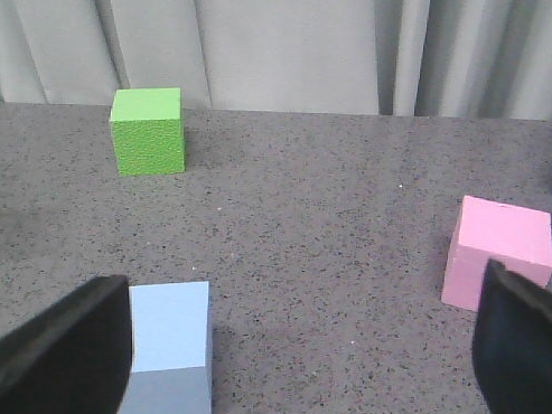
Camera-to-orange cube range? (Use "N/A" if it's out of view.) N/A
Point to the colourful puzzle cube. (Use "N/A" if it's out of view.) N/A
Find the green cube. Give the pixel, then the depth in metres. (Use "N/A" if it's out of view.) column 148, row 130, 0.50 m
